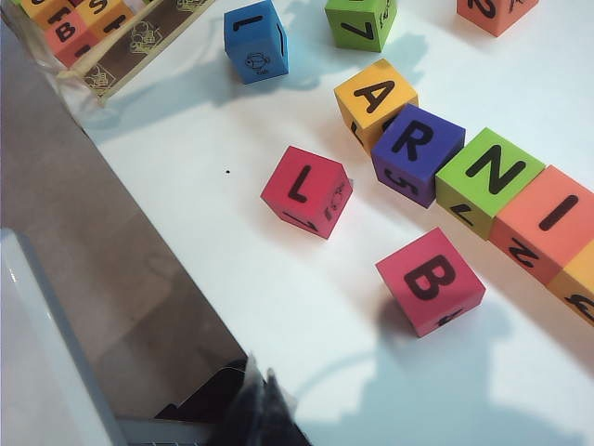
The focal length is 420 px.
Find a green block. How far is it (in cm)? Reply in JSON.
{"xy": [492, 169], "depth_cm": 29.2}
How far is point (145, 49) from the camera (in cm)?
50.2
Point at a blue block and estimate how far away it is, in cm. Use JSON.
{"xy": [254, 32], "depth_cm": 40.7}
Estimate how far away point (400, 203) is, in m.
0.357
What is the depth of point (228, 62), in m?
0.475
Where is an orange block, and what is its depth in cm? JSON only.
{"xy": [543, 228], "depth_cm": 26.9}
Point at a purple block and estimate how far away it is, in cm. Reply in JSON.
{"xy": [419, 141], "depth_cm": 31.6}
